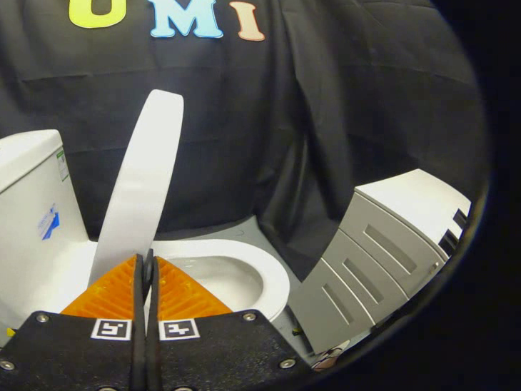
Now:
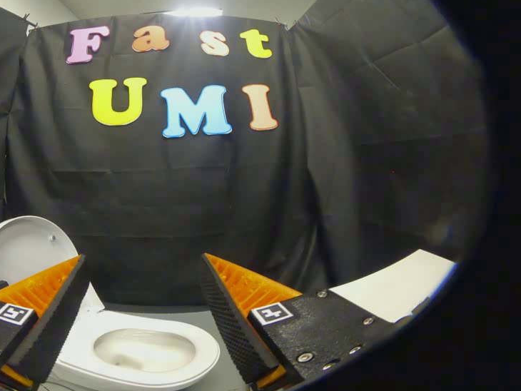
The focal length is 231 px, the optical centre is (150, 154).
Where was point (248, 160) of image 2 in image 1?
[239, 64]
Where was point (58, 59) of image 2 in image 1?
out of view
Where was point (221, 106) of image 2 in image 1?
[211, 14]
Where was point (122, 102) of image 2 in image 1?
[103, 6]
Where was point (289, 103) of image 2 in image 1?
[274, 24]
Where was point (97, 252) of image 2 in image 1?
[79, 171]
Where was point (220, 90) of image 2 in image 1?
[209, 0]
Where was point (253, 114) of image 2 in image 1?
[241, 26]
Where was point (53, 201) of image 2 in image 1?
[25, 116]
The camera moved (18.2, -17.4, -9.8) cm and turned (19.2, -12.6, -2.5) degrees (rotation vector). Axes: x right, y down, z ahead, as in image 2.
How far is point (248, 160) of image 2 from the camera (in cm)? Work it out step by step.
In image 1: (239, 64)
Lens distortion: too large to triangulate
Depth by eye ~ 113.2 cm
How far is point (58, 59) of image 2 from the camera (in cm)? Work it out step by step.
In image 1: out of view, so can't triangulate
Depth by eye ~ 131.5 cm
